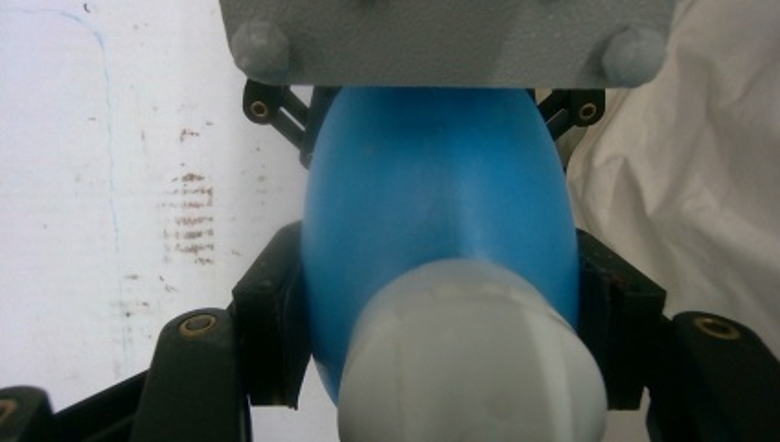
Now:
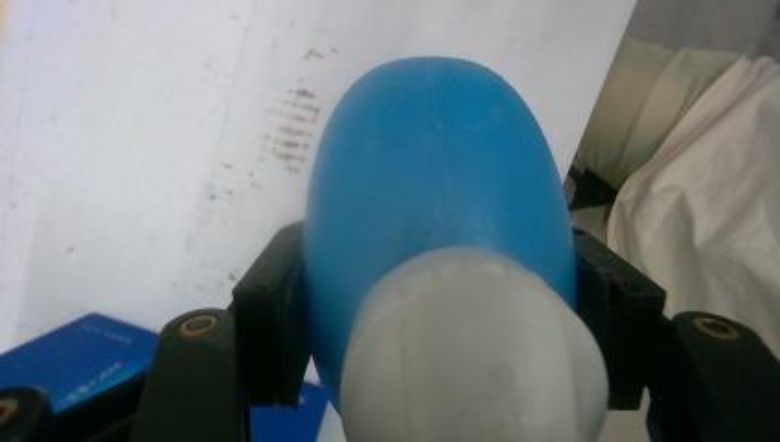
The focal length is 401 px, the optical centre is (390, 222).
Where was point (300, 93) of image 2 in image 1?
[187, 178]
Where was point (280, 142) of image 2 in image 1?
[182, 236]
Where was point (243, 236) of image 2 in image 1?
hidden
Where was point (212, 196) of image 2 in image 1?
[127, 313]
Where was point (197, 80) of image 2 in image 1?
[72, 195]
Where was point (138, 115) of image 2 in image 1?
[18, 250]
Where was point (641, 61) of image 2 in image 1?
hidden
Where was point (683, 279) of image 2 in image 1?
[651, 249]
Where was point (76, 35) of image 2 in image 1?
out of view
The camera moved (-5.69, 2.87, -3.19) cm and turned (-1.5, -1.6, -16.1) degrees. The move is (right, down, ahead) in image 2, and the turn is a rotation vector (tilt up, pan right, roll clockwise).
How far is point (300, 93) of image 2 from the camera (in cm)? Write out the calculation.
In image 1: (187, 178)
Lens distortion: small
Corrected for the turn = (187, 178) rotated by (1.5, 1.6, 16.1) degrees = (221, 115)
Shift in x = 221 - 300 = -79 px
Pixels from centre = 221 - 390 = -169 px
Depth = (focal length × move right - pixels from centre × move ahead) / shift = (401 × (-5.69) - (-169) × (-3.19)) / (-79) = (-2281.69 - 539.11) / (-79) = -2820.8 / (-79) = 35.7 cm
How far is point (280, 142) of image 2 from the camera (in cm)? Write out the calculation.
In image 1: (182, 236)
Lens distortion: small
Corrected for the turn = (182, 236) rotated by (1.5, 1.6, 16.1) degrees = (201, 170)
Shift in x = 201 - 280 = -79 px
Pixels from centre = 201 - 390 = -189 px
Depth = (focal length × move right - pixels from centre × move ahead) / shift = (401 × (-5.69) - (-189) × (-3.19)) / (-79) = (-2281.69 - 602.91) / (-79) = -2884.6 / (-79) = 36.5 cm
